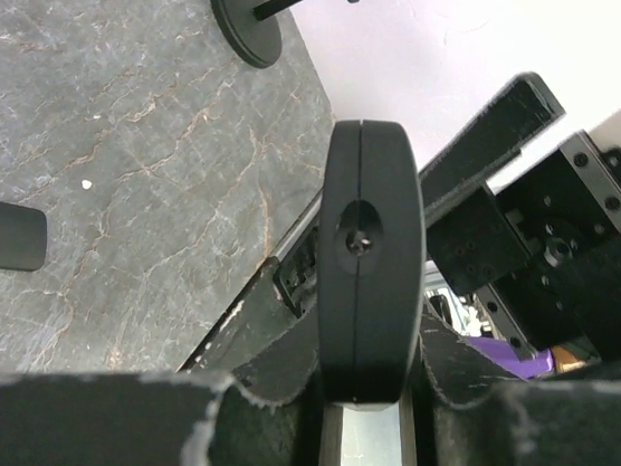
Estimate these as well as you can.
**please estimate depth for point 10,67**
32.8 cm

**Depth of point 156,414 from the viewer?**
3.5 cm

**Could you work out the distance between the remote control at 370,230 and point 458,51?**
72.6 cm

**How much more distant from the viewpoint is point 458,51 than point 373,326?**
63.6 cm

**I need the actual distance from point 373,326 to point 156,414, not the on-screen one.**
4.3 cm

